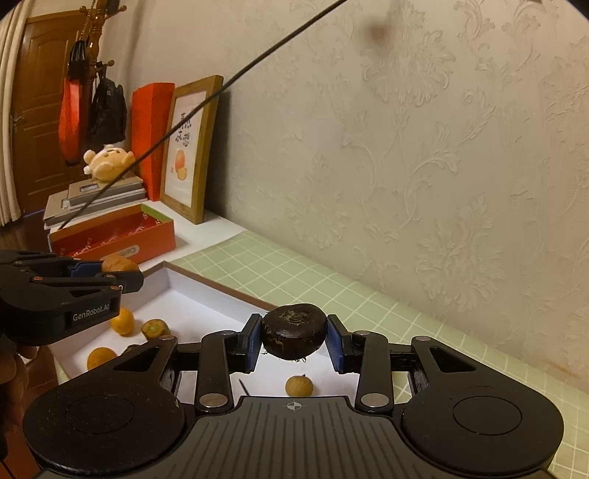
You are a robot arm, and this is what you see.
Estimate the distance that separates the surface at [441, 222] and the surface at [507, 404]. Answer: 34 cm
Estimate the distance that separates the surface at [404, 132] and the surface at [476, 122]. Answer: 10 cm
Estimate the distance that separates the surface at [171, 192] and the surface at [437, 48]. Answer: 70 cm
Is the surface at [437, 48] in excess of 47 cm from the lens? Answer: no
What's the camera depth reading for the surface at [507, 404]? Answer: 5 cm
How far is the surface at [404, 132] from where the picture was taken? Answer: 33 cm
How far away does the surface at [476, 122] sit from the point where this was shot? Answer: 26 cm
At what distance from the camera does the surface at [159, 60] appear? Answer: 73 cm
